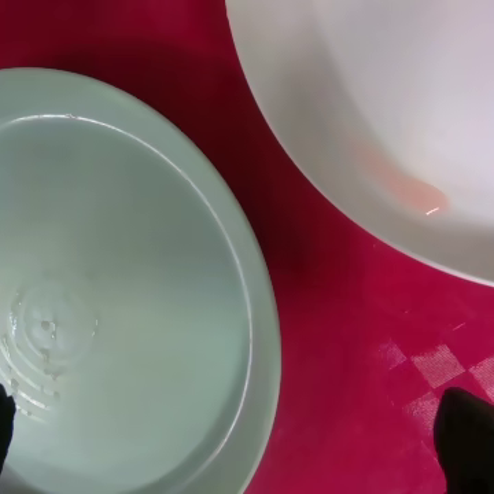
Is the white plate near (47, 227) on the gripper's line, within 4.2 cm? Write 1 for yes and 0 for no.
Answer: 0
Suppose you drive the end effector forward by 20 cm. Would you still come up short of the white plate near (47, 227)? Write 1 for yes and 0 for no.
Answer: 0
